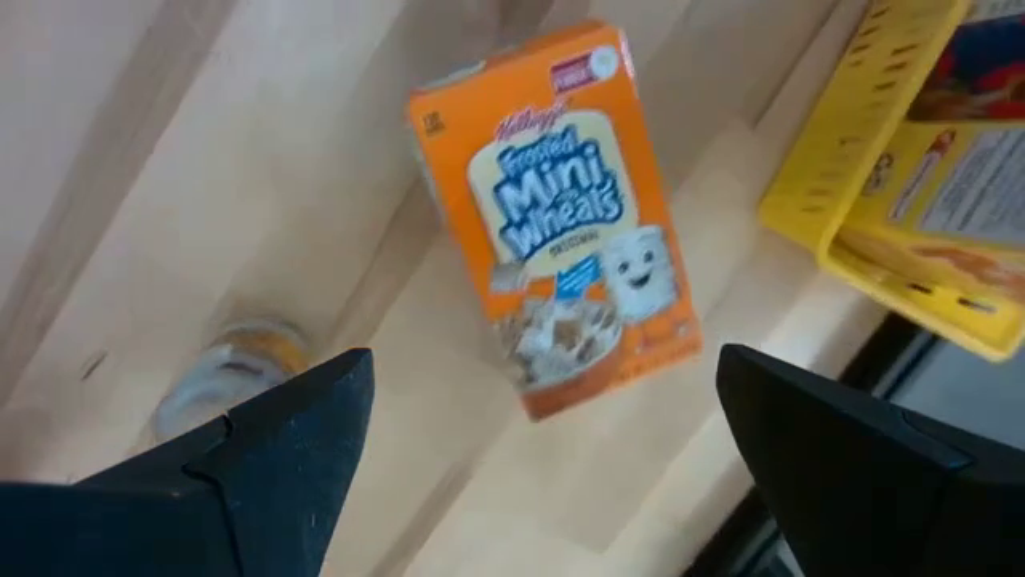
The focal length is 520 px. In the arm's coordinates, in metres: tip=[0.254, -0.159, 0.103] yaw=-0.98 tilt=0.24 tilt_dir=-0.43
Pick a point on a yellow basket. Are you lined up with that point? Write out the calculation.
Yellow basket: at (905, 31)
Going straight down, the gripper lands at: (498, 292)
Gap right in the image ≈ 0.154 m
Gap up in the image ≈ 0.090 m
Image right, in the arm's axes = (cos(yaw), sin(yaw)) = (cos(-0.98), sin(-0.98)) = (0.557, -0.830)
Image up, in the arm's axes = (-sin(yaw), cos(yaw)) = (0.830, 0.557)
Move = gap right × image right + gap up × image up = 0.154 × (0.557, -0.830) + 0.090 × (0.830, 0.557) = (0.160, -0.078) m
Goal = tip + move = (0.254, -0.159) + (0.160, -0.078) = (0.414, -0.237) m
Length of the move = √(0.160² + (-0.078)²) = 0.178 m
Lined up (within 0.02 m)? 0.178 ≥ 0.02, so no
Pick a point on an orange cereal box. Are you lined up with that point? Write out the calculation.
Orange cereal box: at (529, 125)
Going straight down, the gripper lands at: (498, 292)
Gap right in the image ≈ 0.010 m
Gap up in the image ≈ 0.054 m
Image right, in the arm's axes = (cos(yaw), sin(yaw)) = (cos(-0.98), sin(-0.98)) = (0.557, -0.830)
Image up, in the arm's axes = (-sin(yaw), cos(yaw)) = (0.830, 0.557)
Move = gap right × image right + gap up × image up = 0.010 × (0.557, -0.830) + 0.054 × (0.830, 0.557) = (0.050, 0.022) m
Goal = tip + move = (0.254, -0.159) + (0.050, 0.022) = (0.304, -0.137) m
Length of the move = √(0.050² + 0.022²) = 0.055 m
Lined up (within 0.02 m)? 0.055 ≥ 0.02, so no
